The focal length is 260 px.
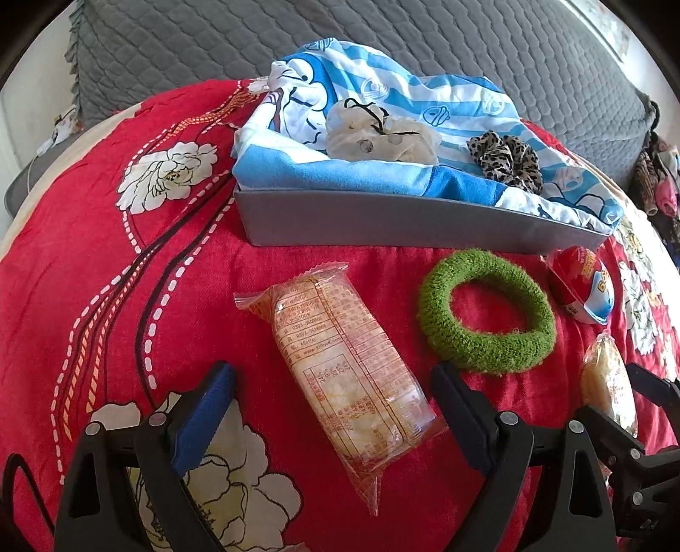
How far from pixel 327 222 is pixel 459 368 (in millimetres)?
98

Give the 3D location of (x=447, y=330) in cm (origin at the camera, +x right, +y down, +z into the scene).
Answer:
(4.9, 1.8, 10.9)

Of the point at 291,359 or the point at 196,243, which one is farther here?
the point at 196,243

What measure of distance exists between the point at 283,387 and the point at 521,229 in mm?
167

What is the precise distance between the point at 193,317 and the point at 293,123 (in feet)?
0.582

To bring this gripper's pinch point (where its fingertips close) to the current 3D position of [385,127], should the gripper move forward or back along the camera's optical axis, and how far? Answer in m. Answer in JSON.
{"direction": "forward", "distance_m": 0.028}

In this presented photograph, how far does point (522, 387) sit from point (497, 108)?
320 mm

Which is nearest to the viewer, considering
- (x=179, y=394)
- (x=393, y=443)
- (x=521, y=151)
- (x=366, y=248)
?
(x=393, y=443)

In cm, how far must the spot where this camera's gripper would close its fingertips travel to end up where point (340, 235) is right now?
6.6

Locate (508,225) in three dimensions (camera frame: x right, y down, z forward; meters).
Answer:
(0.107, -0.041, 0.135)

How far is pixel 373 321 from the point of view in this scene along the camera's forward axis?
0.335ft

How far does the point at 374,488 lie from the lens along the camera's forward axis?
7.2 centimetres

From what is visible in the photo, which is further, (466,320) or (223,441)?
(466,320)

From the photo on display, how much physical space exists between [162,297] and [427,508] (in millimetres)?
162

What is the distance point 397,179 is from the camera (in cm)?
11.6

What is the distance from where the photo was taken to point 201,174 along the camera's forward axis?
16.4 centimetres

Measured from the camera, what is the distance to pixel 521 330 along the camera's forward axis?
0.395ft

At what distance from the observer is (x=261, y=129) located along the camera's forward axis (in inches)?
4.26

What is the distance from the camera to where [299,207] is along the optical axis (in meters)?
0.124

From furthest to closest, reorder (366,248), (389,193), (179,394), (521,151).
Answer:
(521,151)
(366,248)
(389,193)
(179,394)

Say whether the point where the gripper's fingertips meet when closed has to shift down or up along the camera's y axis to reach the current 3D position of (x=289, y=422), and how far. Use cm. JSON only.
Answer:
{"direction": "down", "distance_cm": 1.8}

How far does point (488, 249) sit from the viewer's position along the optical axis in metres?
0.154

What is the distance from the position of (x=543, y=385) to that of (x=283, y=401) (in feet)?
0.445

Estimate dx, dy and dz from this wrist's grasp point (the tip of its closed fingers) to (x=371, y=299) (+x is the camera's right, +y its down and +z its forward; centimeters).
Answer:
(1.8, -3.1, 0.2)

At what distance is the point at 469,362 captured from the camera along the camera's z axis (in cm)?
10.4

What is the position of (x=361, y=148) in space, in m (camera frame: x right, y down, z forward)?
(0.014, -0.080, 0.132)

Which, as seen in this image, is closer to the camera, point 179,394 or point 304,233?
point 179,394
